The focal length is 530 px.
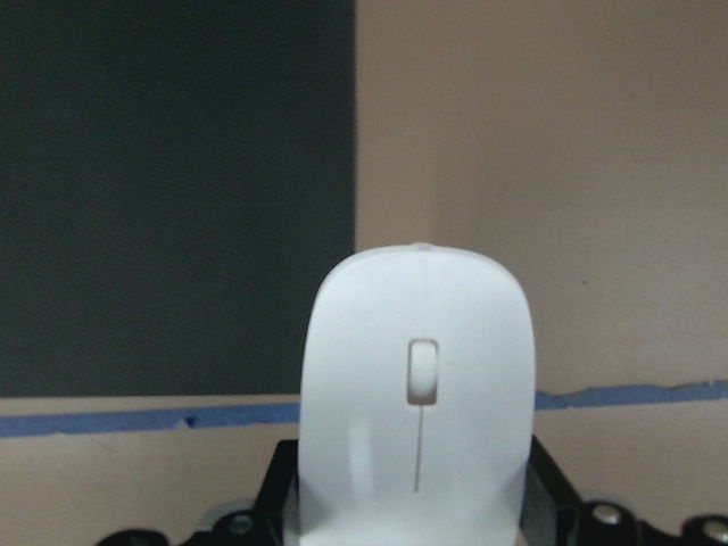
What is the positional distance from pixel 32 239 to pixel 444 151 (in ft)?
0.562

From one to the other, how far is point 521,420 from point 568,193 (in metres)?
0.124

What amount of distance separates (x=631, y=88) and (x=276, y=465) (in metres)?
0.201

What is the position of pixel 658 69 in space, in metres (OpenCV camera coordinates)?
(0.121, -0.084, 0.218)

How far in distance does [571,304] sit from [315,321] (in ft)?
0.487

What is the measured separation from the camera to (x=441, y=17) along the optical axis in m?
0.208

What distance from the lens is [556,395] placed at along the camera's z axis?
0.245 metres

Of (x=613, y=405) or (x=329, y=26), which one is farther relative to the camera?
(x=613, y=405)

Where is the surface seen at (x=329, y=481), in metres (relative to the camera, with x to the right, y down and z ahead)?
(-0.009, 0.053, 0.134)

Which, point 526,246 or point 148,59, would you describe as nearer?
point 148,59

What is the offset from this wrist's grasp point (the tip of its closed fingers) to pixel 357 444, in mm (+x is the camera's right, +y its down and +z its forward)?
(-14, -15, -27)

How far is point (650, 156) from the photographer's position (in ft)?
0.738

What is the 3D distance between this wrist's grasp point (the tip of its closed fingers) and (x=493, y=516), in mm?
32

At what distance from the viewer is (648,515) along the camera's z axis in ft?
0.861

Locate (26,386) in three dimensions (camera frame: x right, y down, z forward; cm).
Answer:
(-14.6, 4.9, 22.7)

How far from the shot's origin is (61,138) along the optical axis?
8.07 inches

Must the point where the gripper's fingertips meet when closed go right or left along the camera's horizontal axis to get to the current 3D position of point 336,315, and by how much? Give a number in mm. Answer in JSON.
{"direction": "left", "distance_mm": 19}

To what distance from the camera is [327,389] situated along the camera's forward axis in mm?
132

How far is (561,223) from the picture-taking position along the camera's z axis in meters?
0.228

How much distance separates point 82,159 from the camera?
0.207m

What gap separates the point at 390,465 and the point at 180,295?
12.8cm

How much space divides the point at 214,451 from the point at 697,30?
27.4 centimetres

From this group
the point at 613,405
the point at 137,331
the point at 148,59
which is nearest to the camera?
the point at 148,59

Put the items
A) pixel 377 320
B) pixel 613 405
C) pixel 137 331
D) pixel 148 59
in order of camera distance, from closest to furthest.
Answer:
pixel 377 320, pixel 148 59, pixel 137 331, pixel 613 405

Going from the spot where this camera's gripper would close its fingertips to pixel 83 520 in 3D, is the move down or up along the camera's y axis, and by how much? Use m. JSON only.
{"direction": "down", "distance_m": 0.056}

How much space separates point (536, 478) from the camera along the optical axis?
0.129 meters

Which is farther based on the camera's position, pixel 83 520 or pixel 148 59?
pixel 83 520
